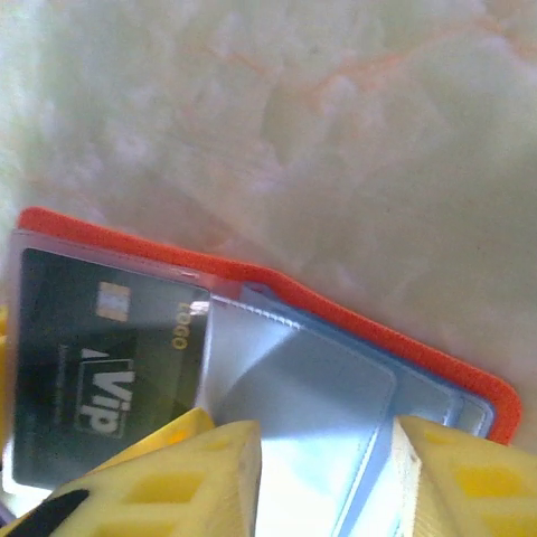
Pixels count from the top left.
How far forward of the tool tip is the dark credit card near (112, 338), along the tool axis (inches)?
For the fingertips to be even with the dark credit card near (112, 338), the arm must advance 1.5 inches.
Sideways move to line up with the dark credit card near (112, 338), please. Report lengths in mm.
The left-right offset of the dark credit card near (112, 338) with respect to the end effector is 62 millimeters left.
